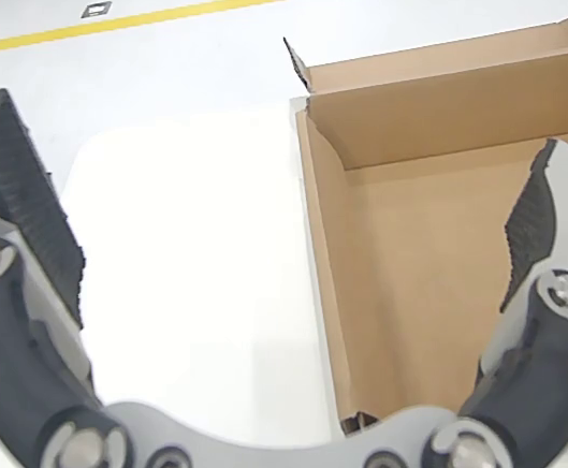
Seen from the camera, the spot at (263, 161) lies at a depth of 0.44 meters.
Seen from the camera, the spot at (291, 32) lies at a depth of 1.78 meters.
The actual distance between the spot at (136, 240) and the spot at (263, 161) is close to 0.12 meters.
